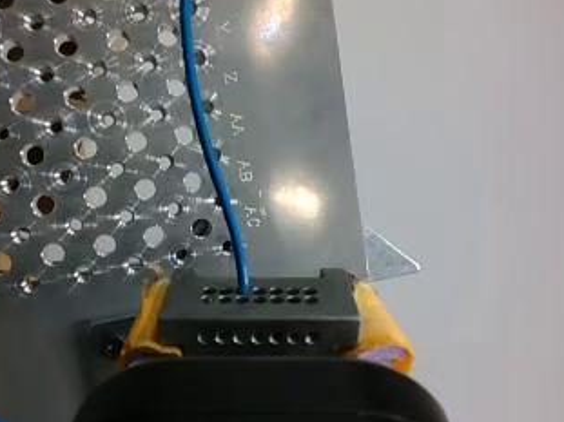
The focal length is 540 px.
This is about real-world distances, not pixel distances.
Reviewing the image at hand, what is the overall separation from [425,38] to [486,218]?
0.095 meters

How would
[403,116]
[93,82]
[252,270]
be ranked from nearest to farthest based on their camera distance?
1. [93,82]
2. [252,270]
3. [403,116]

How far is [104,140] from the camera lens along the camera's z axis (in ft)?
0.711

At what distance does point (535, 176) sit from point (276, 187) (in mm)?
146

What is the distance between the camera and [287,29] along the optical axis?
9.29 inches

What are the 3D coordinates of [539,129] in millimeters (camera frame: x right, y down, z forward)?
(133, -42, 293)

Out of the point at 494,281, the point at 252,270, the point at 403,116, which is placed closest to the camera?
the point at 252,270

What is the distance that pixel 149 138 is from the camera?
0.222m

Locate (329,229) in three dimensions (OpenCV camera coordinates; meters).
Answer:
(0.021, 0.008, 0.245)

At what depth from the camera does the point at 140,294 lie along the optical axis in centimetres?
22.3

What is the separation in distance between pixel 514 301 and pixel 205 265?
0.171 meters

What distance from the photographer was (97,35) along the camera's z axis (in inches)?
8.45

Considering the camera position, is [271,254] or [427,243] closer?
[271,254]

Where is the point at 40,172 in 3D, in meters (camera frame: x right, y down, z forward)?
(-0.095, -0.015, 0.211)

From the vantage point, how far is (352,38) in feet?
0.852

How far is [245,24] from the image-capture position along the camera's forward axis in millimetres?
231

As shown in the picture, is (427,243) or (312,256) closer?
(312,256)

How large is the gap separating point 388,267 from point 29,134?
172 mm

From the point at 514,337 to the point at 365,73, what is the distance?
0.535 ft

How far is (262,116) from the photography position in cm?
23.5

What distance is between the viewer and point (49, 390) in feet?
0.703

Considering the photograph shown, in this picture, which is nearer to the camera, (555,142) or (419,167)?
(419,167)

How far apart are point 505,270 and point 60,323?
220 millimetres
